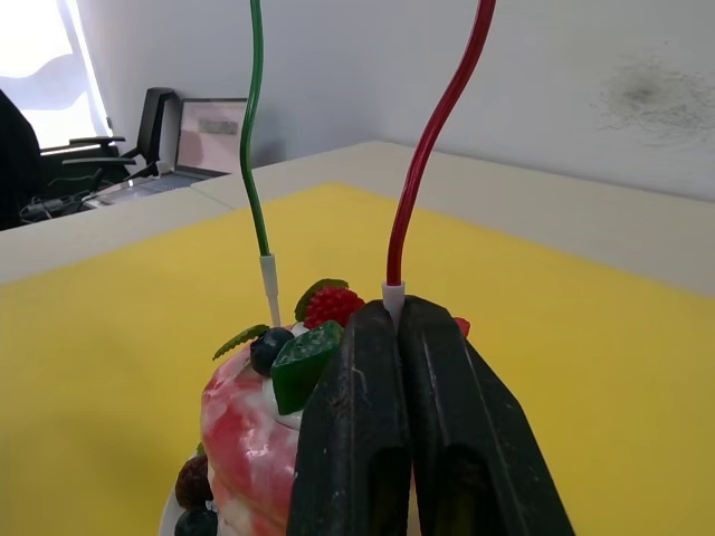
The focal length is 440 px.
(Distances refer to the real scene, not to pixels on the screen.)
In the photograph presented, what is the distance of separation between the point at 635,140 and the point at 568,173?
91 mm

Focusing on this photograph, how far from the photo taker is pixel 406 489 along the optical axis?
0.203 ft

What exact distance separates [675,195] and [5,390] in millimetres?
652

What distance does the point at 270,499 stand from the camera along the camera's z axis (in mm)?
108

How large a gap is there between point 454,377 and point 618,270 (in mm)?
329

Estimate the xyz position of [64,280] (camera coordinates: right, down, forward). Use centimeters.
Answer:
(-24.7, 1.4, 36.2)

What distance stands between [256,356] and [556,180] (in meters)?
0.558

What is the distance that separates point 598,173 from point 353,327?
0.598 meters

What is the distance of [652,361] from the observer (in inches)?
9.43

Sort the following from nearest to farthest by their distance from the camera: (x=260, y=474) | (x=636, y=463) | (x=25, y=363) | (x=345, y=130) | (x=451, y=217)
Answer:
(x=260, y=474) → (x=636, y=463) → (x=25, y=363) → (x=451, y=217) → (x=345, y=130)

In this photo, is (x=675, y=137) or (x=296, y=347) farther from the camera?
(x=675, y=137)

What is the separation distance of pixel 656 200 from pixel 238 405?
0.541 m

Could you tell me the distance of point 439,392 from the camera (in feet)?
0.215

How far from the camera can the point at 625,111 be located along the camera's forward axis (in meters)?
0.530

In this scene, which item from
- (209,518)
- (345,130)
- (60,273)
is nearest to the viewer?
(209,518)

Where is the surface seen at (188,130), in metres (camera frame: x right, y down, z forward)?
(-0.477, -0.376, 1.218)

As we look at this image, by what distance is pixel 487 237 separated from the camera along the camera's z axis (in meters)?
0.402

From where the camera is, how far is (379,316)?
0.085m

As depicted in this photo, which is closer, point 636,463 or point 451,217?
point 636,463

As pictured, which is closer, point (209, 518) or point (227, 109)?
point (209, 518)

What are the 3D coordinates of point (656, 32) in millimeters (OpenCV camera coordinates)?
(337, -262, 487)

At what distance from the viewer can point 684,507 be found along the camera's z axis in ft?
0.539

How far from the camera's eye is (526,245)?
383mm
